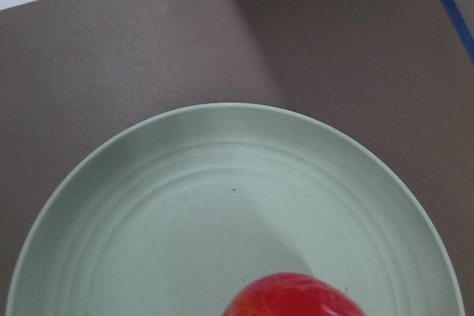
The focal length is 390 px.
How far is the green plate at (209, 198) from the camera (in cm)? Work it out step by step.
Physical size ≈ 23.2 cm
Edge pixels: (28, 236), (438, 236)
Size in pixels = 438 - 28 = 410 px
Distance from the camera = focal length * physical size / size in pixels = 390 * 23.2 / 410 = 22.1 cm
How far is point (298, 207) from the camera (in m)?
0.240
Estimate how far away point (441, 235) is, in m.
0.246
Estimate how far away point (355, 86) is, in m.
0.270
